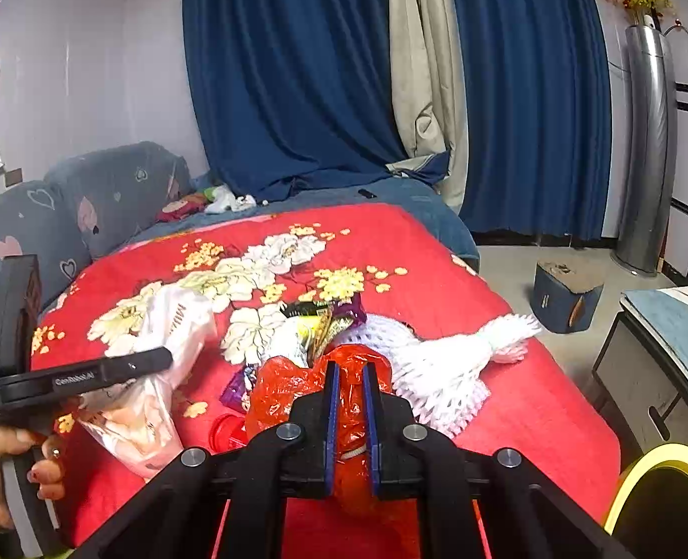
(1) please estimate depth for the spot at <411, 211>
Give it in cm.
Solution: approx. 102.7 centimetres
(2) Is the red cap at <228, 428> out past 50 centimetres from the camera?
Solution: no
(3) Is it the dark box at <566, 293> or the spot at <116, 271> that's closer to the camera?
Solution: the spot at <116, 271>
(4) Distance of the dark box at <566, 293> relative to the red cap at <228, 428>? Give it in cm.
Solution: approx. 124.2 centimetres
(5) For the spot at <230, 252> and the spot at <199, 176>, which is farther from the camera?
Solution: the spot at <199, 176>
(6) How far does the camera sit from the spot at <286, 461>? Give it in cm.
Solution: approx. 6.8 centimetres
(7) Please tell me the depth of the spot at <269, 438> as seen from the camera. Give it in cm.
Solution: approx. 7.2 centimetres
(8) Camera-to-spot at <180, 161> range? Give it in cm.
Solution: approx. 166.7 centimetres
